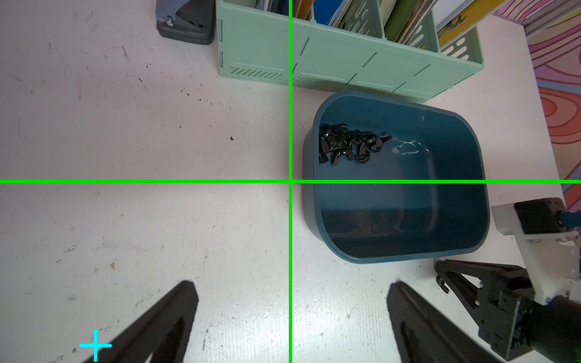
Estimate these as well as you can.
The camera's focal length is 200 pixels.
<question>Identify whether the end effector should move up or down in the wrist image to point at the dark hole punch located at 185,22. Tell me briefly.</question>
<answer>Up, in the camera frame.</answer>
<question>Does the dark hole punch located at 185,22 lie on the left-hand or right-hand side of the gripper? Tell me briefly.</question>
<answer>Left, as far as I can tell.</answer>
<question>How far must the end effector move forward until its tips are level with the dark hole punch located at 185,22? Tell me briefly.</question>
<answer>Approximately 203mm.</answer>
